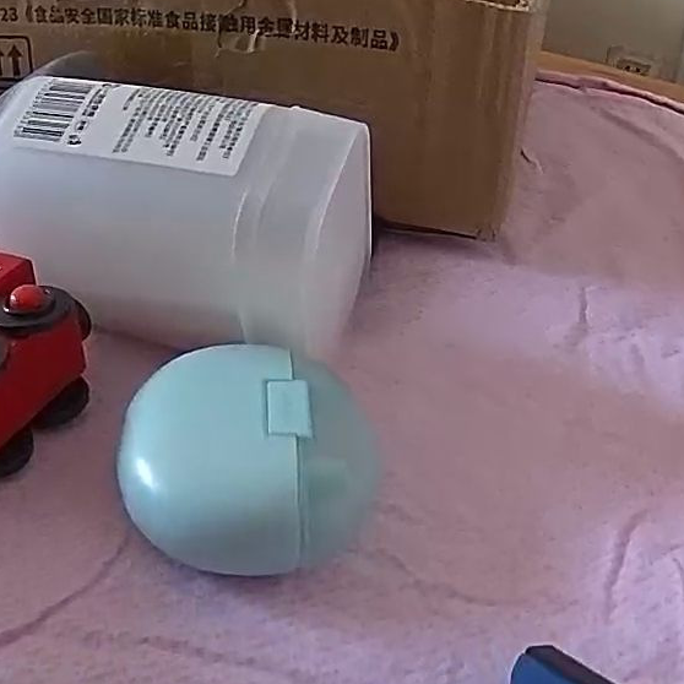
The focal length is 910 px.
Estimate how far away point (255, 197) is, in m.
0.17
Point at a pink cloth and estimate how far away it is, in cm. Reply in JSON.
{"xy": [557, 481], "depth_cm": 19.2}
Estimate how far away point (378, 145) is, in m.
0.25
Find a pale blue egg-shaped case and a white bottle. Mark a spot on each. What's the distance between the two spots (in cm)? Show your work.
Pale blue egg-shaped case: at (250, 462), depth ≈ 16.4 cm
White bottle: at (177, 199), depth ≈ 17.9 cm
Gap across the image ≈ 5.4 cm
Depth gap = 17.9 - 16.4 = 1.5 cm
Straight-line distance = √(gap across the image² + depth gap²) = √(5.4² + 1.5²) = 5.6 cm
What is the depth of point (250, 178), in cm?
17.4
